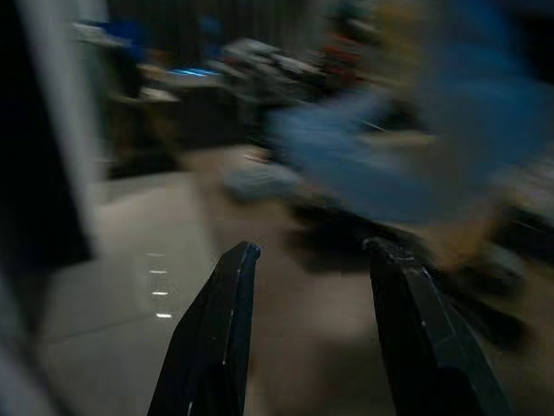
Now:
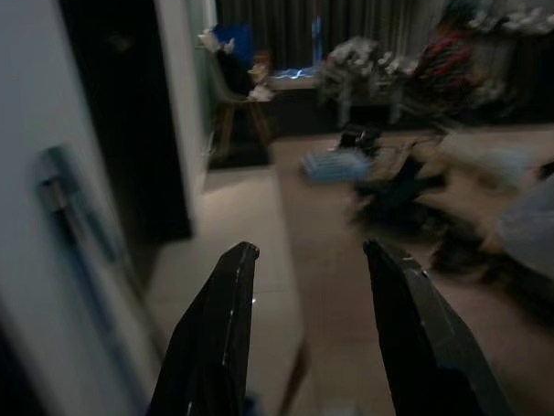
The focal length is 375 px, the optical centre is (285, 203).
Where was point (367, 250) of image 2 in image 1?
on the gripper
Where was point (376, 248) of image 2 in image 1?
on the gripper
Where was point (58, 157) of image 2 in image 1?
out of view
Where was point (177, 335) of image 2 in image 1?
on the gripper
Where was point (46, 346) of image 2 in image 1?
out of view
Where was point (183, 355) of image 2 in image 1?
on the gripper
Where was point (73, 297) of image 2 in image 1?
out of view
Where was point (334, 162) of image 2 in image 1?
[269, 173]
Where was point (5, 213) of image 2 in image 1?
out of view
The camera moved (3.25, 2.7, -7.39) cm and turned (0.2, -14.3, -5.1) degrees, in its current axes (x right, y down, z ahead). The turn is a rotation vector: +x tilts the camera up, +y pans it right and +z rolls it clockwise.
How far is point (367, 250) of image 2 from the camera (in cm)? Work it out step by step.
Match in image 1: it moves with the camera, so can't triangulate
Estimated depth: about 10.9 cm
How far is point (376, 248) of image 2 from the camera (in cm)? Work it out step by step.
Match in image 1: it moves with the camera, so can't triangulate
Estimated depth: about 10.2 cm
